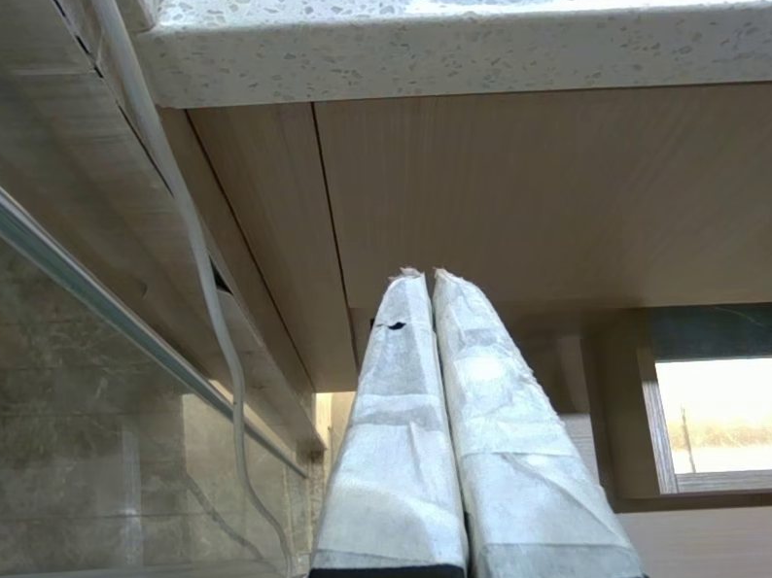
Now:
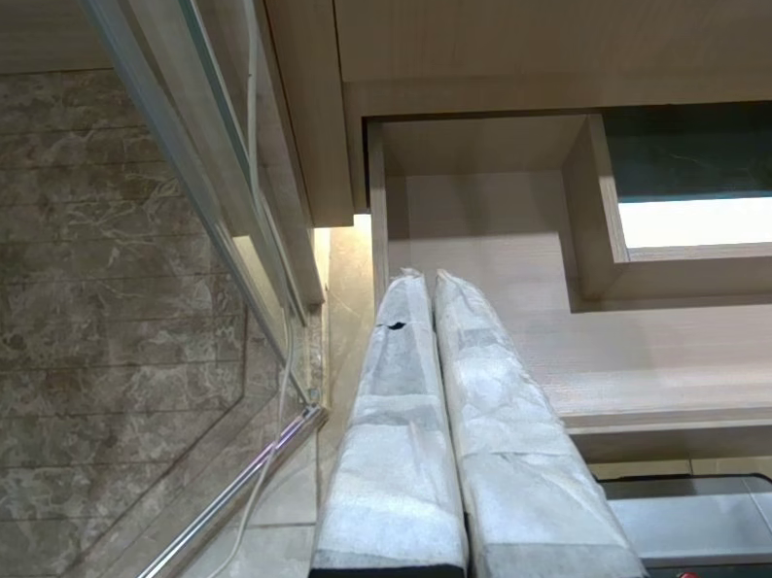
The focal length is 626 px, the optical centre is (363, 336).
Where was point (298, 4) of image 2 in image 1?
[301, 261]
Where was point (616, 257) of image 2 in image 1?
[665, 490]
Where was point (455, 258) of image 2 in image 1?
hidden
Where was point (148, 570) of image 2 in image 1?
out of view
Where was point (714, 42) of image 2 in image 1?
out of view
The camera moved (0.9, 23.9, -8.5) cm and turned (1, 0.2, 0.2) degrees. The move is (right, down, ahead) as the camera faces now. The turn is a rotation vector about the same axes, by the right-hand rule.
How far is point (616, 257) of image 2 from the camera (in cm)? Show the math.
In image 1: (665, 490)
Lens distortion: small
Without the rotation = (665, 490) rotated by (-1, -0.2, -0.2) degrees = (664, 500)
Parallax in y = 500 - 257 = 243 px
Pixels from centre = 500 - 336 = 164 px
Depth = (focal length · move down - pixels from centre · move ahead) / parallax = (626 · 23.9 - 164 · (-8.5)) / 243 = (14961.4 - (-1394)) / 243 = 16355.4 / 243 = 67.3 cm
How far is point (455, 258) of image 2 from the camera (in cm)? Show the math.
In image 1: hidden, so can't triangulate
Estimated depth ≈ 81.1 cm
